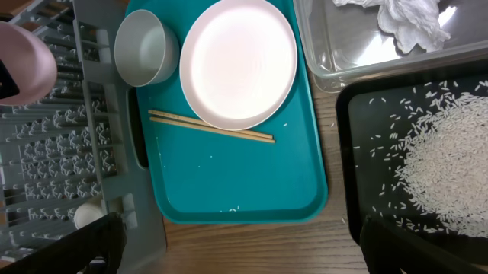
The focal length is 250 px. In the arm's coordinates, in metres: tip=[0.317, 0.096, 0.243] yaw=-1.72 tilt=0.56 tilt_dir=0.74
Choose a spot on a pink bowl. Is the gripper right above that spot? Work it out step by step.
Pink bowl: at (26, 55)
Spot straight below the gripper: (327, 148)
Error right in the image ≈ -0.336 m
Error up in the image ≈ 0.114 m
Image right, in the arm's axes = (cos(yaw), sin(yaw)) = (cos(-1.72), sin(-1.72)) = (-0.149, -0.989)
Image up, in the arm's axes = (-sin(yaw), cos(yaw)) = (0.989, -0.149)
Move = error right * image right + error up * image up = -0.336 * (-0.149, -0.989) + 0.114 * (0.989, -0.149) = (0.163, 0.315) m
Goal = tip + move = (0.317, 0.096) + (0.163, 0.315) = (0.480, 0.411) m
Distance to move = sqrt(0.163^2 + 0.315^2) = 0.355 m
Lined up (within 0.02 m)? 0.355 >= 0.02, so no
